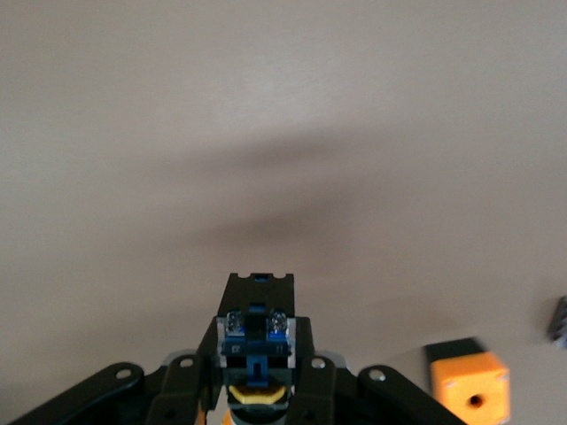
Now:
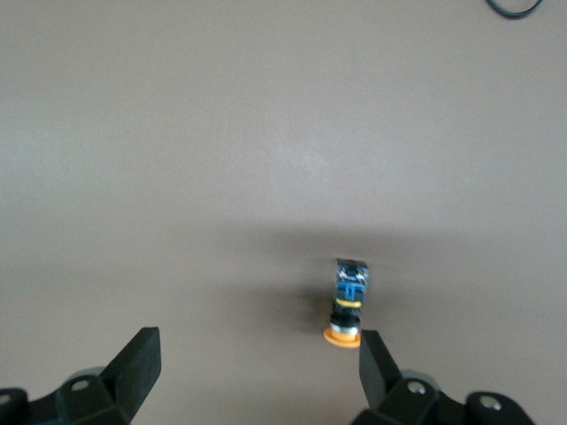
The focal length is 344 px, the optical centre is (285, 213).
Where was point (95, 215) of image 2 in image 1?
[183, 204]
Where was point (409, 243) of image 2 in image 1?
[484, 154]
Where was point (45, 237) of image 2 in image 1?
[138, 238]
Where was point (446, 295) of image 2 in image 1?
[519, 191]
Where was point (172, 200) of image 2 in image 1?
[258, 170]
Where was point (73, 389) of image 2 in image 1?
on the gripper
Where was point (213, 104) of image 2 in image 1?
[278, 65]
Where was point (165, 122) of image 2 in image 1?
[231, 95]
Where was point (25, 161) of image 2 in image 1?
[91, 170]
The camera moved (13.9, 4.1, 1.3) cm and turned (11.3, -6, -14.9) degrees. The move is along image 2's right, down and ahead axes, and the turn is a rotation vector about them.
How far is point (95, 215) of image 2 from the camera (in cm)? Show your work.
In image 1: (183, 204)
Lens distortion: small
With the camera's turn undone = (183, 204) rotated by (-11.3, 6, 14.9) degrees = (217, 250)
Parallax in x = 217 - 95 = 122 px
Pixels from centre = 217 - 285 = -68 px
Depth = (focal length · move right - pixels from centre · move ahead) / parallax = (344 · 13.9 - (-68) · 1.3) / 122 = (4781.6 - (-88.4)) / 122 = 4870 / 122 = 39.9 cm
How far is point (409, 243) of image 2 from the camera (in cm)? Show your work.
In image 1: (484, 154)
Lens distortion: small
With the camera's turn undone = (484, 154) rotated by (-11.3, 6, 14.9) degrees = (536, 282)
Parallax in x = 536 - 409 = 127 px
Pixels from centre = 536 - 285 = 251 px
Depth = (focal length · move right - pixels from centre · move ahead) / parallax = (344 · 13.9 - 251 · 1.3) / 127 = (4781.6 - 326.3) / 127 = 4455.3 / 127 = 35.1 cm
